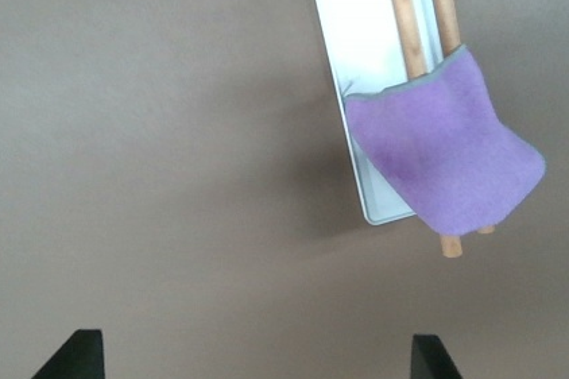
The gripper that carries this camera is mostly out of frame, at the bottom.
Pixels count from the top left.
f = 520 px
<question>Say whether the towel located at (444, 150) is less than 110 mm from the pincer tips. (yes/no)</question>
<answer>no</answer>
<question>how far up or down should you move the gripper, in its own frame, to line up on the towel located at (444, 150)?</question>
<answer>up: 55 mm</answer>
